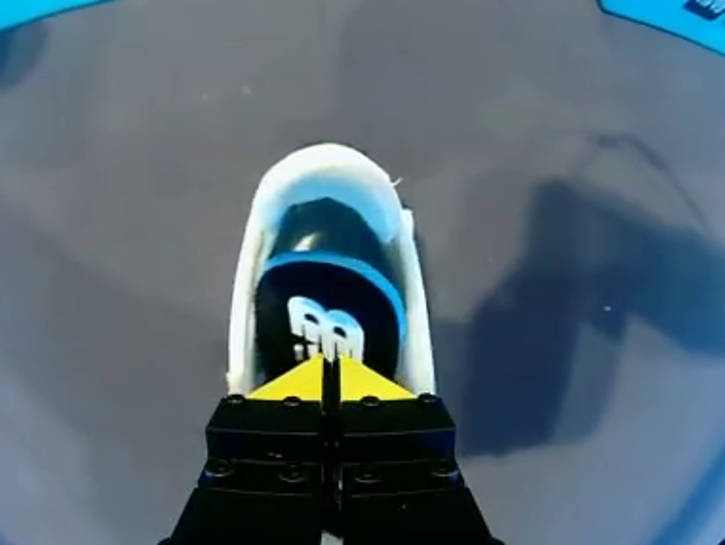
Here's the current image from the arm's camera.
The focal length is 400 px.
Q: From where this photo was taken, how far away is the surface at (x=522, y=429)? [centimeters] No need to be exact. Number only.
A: 25
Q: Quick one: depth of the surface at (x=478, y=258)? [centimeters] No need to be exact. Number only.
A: 24
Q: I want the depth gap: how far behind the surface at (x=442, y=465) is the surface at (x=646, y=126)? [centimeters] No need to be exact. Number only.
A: 18
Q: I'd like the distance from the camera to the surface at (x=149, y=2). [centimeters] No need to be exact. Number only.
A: 22
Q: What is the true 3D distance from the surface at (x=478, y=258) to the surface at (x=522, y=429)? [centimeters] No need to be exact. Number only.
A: 12
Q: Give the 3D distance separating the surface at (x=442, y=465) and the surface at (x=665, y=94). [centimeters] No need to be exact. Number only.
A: 37
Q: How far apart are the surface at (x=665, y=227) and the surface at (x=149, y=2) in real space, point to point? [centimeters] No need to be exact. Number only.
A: 44
